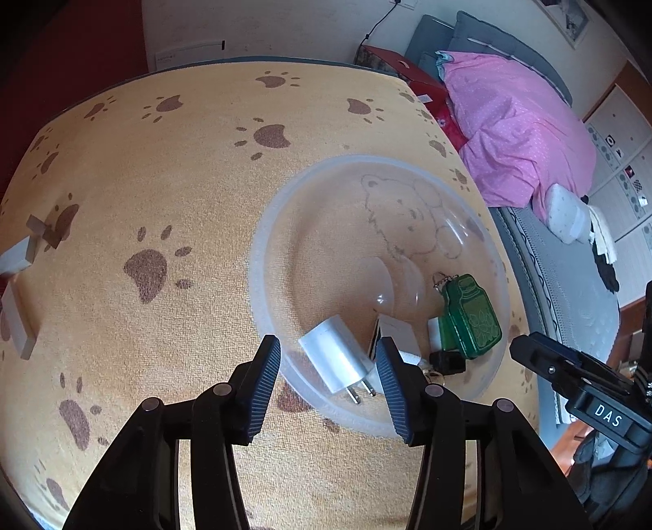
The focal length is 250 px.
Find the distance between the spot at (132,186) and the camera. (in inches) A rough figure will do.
7 inches.
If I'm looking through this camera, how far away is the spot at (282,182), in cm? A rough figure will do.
21 centimeters.
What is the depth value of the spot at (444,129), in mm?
1074 millimeters.
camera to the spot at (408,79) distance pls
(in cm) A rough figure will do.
82 centimeters.
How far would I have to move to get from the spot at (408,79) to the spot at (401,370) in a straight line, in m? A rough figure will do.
1.23 meters.
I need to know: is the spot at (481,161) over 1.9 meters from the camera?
No.
